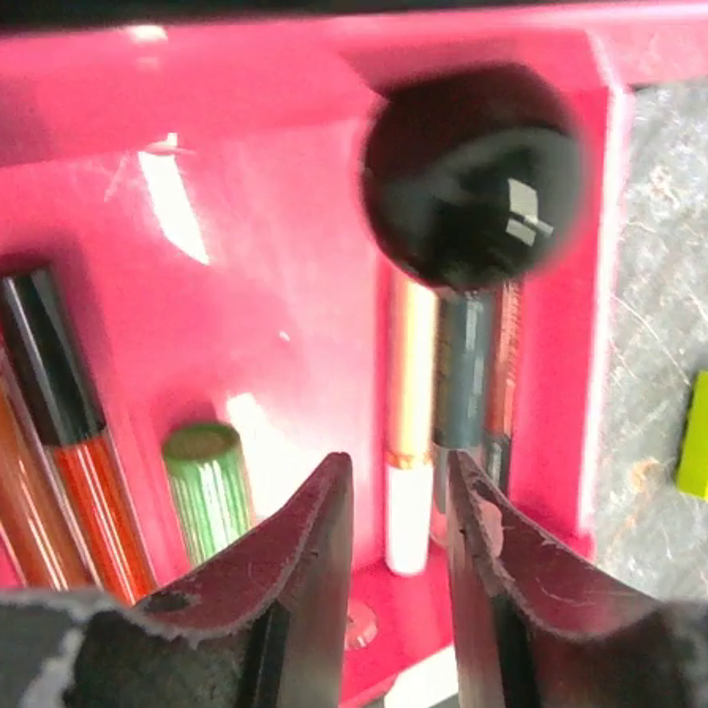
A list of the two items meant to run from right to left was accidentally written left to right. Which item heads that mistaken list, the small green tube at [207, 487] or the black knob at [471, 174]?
The small green tube.
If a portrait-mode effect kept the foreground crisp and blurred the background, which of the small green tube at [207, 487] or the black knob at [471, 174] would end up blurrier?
The small green tube.
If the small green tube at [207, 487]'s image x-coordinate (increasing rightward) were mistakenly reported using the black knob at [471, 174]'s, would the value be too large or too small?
Too large.
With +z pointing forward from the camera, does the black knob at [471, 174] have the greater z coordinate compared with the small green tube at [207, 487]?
No.
